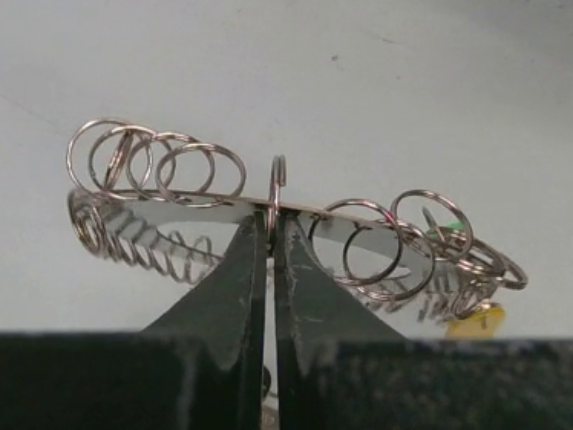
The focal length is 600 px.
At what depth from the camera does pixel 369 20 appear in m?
0.401

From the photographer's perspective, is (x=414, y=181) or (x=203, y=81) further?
(x=203, y=81)

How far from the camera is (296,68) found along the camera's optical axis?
0.410 metres

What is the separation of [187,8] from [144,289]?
0.217 meters

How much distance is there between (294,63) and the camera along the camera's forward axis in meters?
0.411

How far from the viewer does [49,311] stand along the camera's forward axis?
417 millimetres

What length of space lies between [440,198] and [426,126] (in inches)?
1.94

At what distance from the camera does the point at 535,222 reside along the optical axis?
337 millimetres

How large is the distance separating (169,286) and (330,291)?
12.21 inches

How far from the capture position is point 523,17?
1.207 feet

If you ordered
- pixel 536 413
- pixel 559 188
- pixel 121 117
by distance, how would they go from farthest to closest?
1. pixel 121 117
2. pixel 559 188
3. pixel 536 413

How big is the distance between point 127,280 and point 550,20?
0.320 meters

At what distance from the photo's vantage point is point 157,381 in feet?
0.113

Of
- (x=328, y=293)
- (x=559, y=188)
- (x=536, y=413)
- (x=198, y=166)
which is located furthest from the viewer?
(x=198, y=166)

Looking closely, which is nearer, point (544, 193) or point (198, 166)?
point (544, 193)

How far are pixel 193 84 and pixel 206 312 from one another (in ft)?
1.192

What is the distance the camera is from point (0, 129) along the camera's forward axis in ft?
1.560

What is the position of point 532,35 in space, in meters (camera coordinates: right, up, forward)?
(0.152, 0.111, 0.363)

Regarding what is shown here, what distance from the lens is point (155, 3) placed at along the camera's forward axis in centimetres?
46.3

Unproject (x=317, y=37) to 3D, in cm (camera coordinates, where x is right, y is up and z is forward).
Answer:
(2.2, 12.5, 41.1)

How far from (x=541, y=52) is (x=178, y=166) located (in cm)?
24.8

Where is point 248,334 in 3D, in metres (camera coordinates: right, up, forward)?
(-0.005, -0.016, 0.083)

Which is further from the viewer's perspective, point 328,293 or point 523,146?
point 523,146
